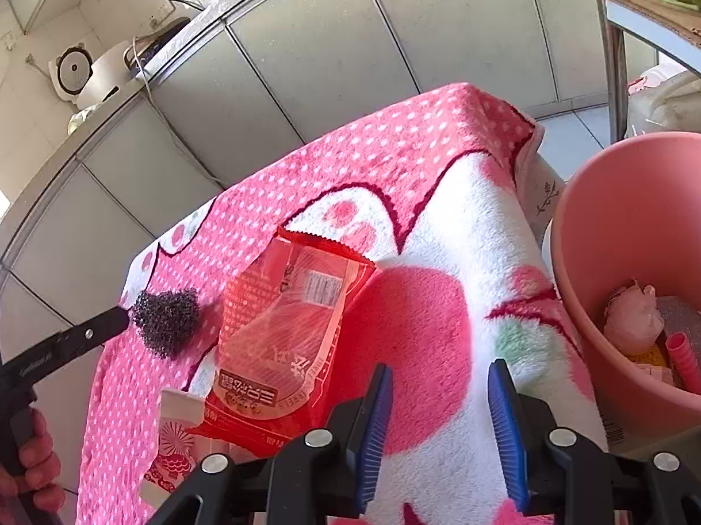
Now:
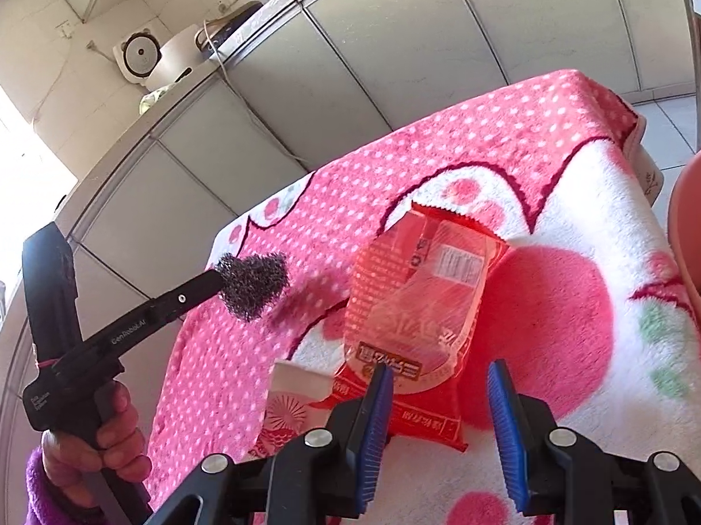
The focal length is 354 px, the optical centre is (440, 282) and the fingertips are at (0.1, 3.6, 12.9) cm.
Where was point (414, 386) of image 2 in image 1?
[273, 412]
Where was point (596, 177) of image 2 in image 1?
[465, 191]
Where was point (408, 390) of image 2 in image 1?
[268, 416]
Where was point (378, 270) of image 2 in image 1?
[249, 298]
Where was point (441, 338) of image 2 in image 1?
[294, 364]
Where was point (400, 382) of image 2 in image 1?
[260, 408]
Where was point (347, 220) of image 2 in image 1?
[240, 246]
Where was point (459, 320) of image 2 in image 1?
[315, 345]
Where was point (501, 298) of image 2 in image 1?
[366, 321]
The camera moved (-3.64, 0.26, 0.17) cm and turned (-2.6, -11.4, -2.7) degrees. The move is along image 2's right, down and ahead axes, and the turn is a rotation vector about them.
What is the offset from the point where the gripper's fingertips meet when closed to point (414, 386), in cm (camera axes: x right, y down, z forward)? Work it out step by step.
Same point in image 1: (273, 412)
Lens distortion: too large to triangulate
Estimated depth ≈ 15.0 cm
Right of the camera ≈ -1.1 cm
Down from the camera ≈ 4.6 cm
Offset = (right, down, depth) − fingertips = (-1.1, 4.6, 15.0) − (0.1, 3.6, 12.9) = (-1.2, 1.0, 2.1) cm
Between the fingers? no
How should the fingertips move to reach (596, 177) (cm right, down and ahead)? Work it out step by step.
Same point in image 1: (465, 191)
Lens distortion: too large to triangulate
Estimated depth ≈ 18.7 cm
Right of the camera ≈ 9.2 cm
Down from the camera ≈ -6.2 cm
Offset = (right, down, depth) − fingertips = (9.2, -6.2, 18.7) − (0.1, 3.6, 12.9) = (9.1, -9.8, 5.8) cm
Between the fingers? no
